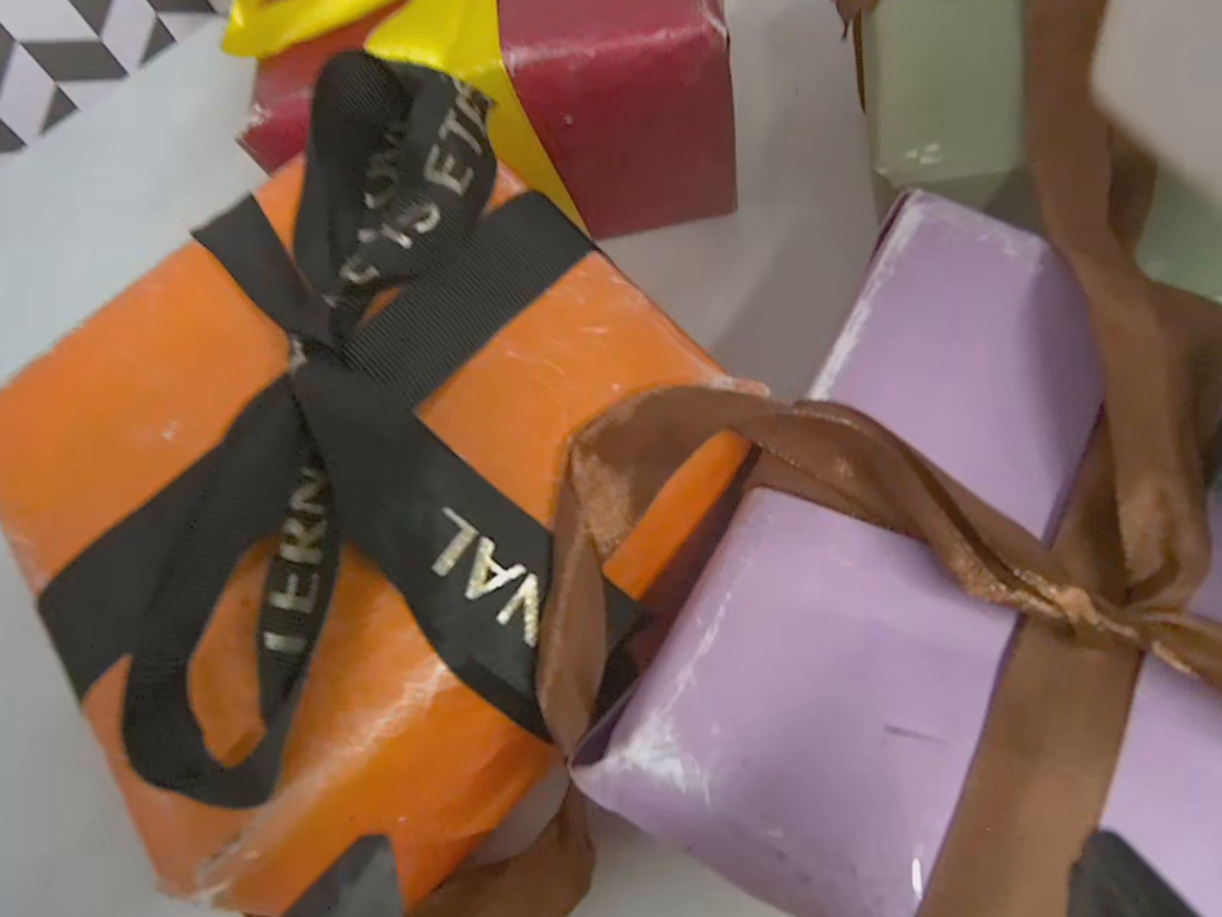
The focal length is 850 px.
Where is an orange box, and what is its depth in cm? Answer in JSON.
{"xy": [405, 757], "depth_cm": 15.4}
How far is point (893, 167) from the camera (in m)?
0.219
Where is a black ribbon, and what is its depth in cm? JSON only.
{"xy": [330, 467], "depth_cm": 16.0}
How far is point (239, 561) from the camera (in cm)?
15.9
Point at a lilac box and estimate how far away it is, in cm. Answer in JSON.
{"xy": [784, 757], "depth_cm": 14.1}
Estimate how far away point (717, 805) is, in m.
0.139
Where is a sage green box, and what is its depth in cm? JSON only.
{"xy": [943, 30], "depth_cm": 23.6}
